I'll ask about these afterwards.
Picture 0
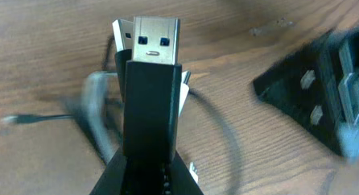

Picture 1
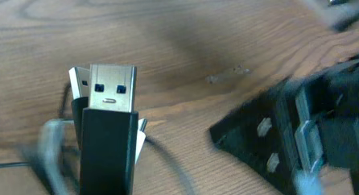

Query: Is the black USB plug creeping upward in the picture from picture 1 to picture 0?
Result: yes
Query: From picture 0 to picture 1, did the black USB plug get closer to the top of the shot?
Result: no
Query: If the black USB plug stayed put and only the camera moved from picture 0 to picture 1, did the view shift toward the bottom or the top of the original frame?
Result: the top
